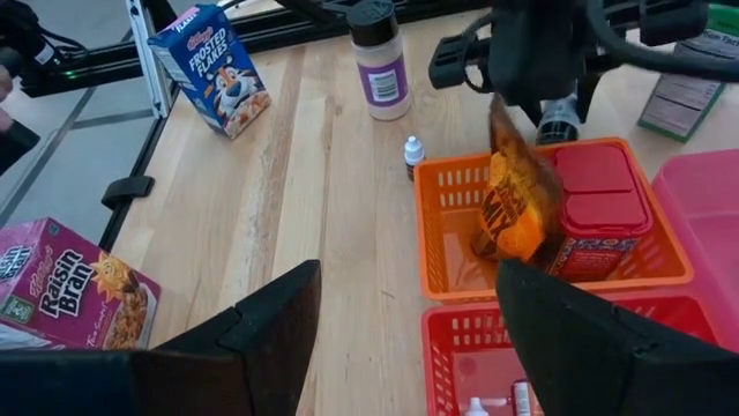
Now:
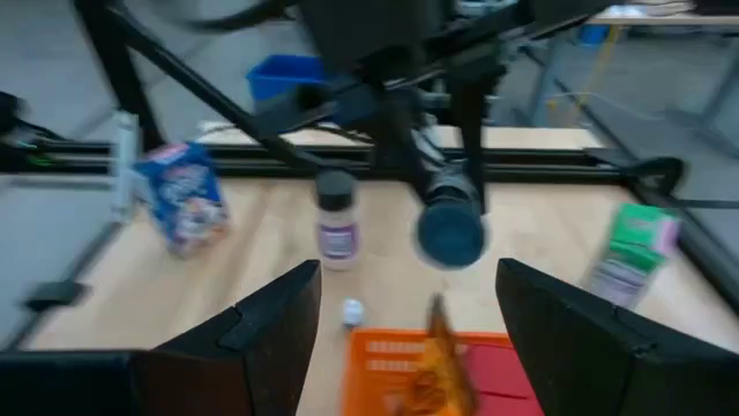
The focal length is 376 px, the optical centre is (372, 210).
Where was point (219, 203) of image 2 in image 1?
[250, 72]
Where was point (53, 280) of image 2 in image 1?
[125, 176]
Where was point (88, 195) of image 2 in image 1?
[126, 99]
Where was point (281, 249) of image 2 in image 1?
[326, 110]
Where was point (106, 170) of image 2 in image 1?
[138, 72]
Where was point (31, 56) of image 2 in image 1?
out of view
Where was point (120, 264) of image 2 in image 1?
[174, 154]
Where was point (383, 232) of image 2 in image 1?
hidden
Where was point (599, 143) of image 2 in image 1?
out of view
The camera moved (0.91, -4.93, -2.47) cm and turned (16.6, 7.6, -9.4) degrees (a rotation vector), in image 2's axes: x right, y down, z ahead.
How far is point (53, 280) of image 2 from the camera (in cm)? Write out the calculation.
Match in image 1: (125, 176)
Lens distortion: small
Without the rotation = (125, 176) rotated by (-16.6, -7.6, 9.4) degrees = (47, 239)
Shift in y = 239 − 280 = -41 px
Pixels from centre = 239 − 210 = 29 px
Depth = (focal length × move down − pixels from centre × move ahead) ÷ shift = (376 × (-4.93) − 29 × (-2.47)) ÷ (-41) = (-1853.68 − (-71.63)) ÷ (-41) = -1782.05 ÷ (-41) = 43.5 cm
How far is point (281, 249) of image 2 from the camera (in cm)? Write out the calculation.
Match in image 1: (326, 110)
Lens distortion: small
Without the rotation = (326, 110) rotated by (-16.6, -7.6, 9.4) degrees = (285, 210)
Shift in y = 210 − 249 = -39 px
Pixels from centre = 210 − 210 = 0 px
Depth = (focal length × move down − pixels from centre × move ahead) ÷ shift = (376 × (-4.93) − 0 × (-2.47)) ÷ (-39) = (-1853.68 − 0) ÷ (-39) = -1853.68 ÷ (-39) = 47.5 cm
